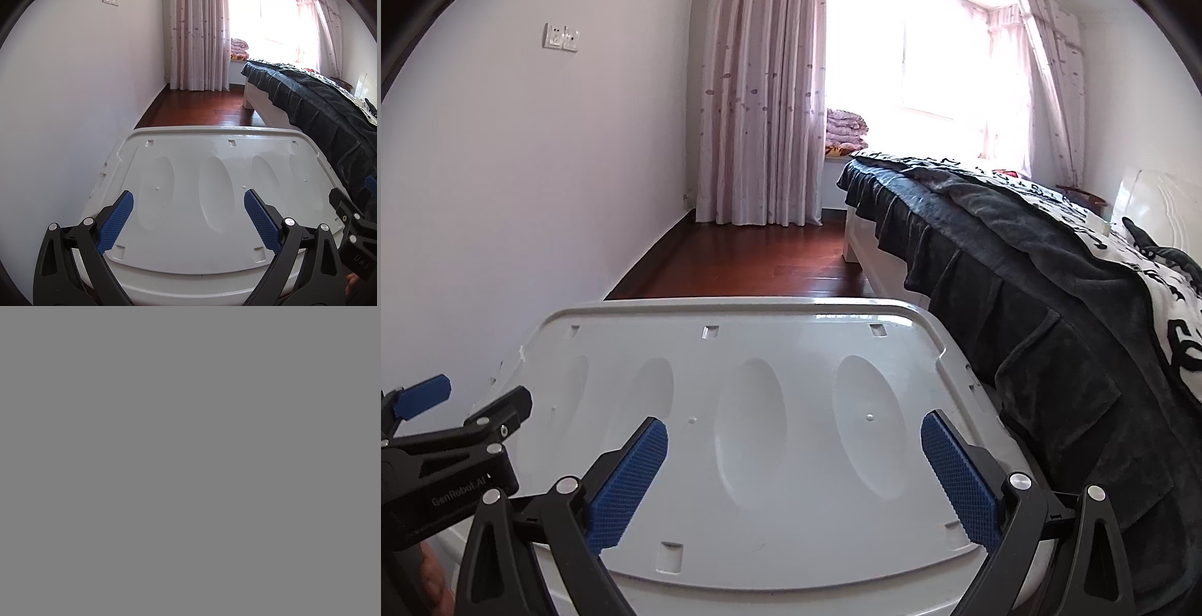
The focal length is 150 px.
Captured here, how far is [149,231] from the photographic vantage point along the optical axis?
21.1 centimetres

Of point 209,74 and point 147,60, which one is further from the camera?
point 209,74

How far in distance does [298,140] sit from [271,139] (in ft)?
0.381

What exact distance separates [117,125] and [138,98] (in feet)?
1.213

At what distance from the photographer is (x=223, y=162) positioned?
1.094 ft

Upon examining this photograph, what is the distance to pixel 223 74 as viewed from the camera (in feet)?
5.593

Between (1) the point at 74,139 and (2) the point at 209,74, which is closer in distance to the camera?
(1) the point at 74,139

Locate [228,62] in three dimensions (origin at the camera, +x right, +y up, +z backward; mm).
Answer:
(504, 1196, -1588)

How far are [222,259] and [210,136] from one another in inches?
12.57

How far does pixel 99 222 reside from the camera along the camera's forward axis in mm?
63

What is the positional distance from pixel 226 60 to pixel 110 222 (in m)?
2.029

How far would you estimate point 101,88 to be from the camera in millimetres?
556

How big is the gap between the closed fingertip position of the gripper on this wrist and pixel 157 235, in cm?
13.5

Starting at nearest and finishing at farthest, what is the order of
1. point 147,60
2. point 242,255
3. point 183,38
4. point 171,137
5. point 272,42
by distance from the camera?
point 242,255, point 171,137, point 147,60, point 183,38, point 272,42

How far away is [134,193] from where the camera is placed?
269mm

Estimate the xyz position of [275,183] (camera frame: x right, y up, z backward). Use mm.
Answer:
(191, -67, -278)

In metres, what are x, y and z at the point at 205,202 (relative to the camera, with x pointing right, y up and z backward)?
(0.028, -0.090, -0.256)

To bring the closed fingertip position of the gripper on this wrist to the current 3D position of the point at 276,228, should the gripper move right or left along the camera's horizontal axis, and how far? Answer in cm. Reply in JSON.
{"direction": "right", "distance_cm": 4.7}

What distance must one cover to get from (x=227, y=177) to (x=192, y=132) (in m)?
0.186

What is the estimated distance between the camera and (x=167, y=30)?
134.6 cm

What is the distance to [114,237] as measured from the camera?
6.8 cm

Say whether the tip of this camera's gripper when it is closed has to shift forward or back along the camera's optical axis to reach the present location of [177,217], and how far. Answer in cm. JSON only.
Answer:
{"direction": "forward", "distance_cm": 10.3}

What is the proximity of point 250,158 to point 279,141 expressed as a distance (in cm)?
14.4

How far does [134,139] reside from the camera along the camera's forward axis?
16.09 inches

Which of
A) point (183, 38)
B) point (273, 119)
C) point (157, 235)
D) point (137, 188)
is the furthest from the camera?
point (183, 38)

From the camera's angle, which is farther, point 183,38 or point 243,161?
point 183,38

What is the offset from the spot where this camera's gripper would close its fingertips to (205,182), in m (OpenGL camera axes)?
(0.032, -0.025, -0.160)
